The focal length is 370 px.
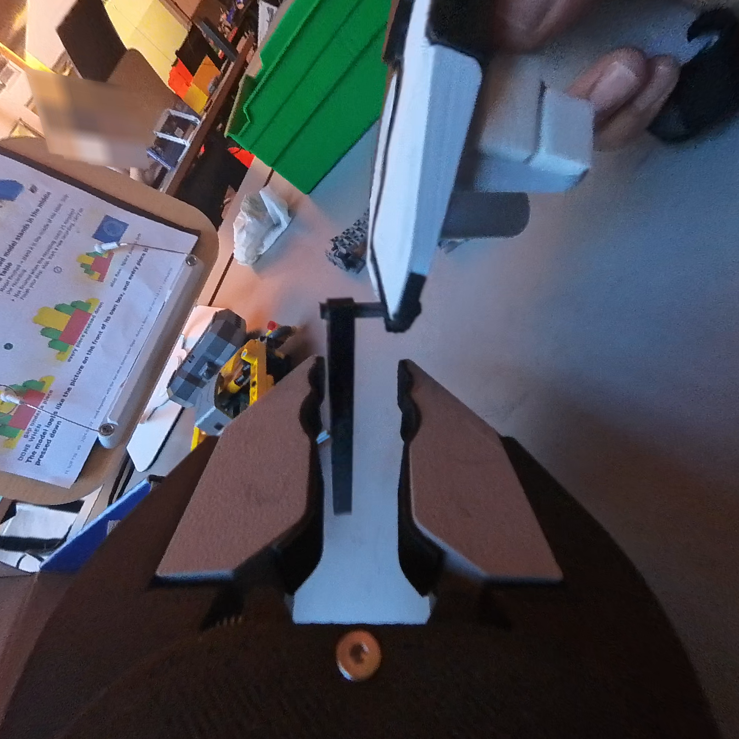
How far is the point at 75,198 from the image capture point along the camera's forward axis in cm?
39.7

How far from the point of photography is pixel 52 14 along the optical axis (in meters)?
4.728

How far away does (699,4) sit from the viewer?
13.8 centimetres

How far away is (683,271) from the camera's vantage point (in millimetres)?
140

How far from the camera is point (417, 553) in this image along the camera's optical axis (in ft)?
0.229

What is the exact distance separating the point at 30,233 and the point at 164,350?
0.170m

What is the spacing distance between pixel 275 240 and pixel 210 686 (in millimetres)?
488

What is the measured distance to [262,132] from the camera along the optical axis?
15.76 inches

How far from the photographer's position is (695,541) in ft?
0.339

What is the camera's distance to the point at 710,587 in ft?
0.318

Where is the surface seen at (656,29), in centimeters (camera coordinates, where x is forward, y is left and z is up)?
(13.7, -9.7, 11.4)

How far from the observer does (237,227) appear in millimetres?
501

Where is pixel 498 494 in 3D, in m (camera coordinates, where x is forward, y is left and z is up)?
(0.077, -0.027, -0.027)

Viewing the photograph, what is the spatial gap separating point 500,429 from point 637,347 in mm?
57

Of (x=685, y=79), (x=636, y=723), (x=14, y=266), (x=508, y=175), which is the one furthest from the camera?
(x=14, y=266)

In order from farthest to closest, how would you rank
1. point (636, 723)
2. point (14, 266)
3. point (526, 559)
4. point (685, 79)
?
1. point (14, 266)
2. point (685, 79)
3. point (526, 559)
4. point (636, 723)

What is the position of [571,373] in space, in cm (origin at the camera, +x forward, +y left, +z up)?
(15.0, -8.1, -0.3)

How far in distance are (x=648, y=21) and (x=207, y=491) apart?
0.200 metres

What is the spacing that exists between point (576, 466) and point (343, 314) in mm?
99

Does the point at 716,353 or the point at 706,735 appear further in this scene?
the point at 716,353

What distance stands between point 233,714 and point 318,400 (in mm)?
83

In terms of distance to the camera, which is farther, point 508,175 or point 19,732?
point 508,175

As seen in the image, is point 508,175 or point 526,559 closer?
point 526,559
